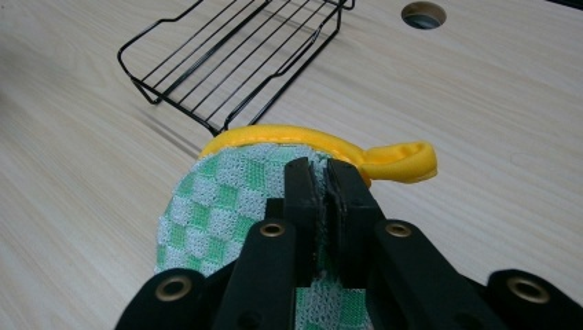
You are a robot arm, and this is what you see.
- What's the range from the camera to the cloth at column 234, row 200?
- approx. 11.7 centimeters
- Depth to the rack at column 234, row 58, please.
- approx. 34.0 centimeters
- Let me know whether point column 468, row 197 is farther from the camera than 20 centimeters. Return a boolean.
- true
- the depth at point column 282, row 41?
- approx. 34.5 centimeters
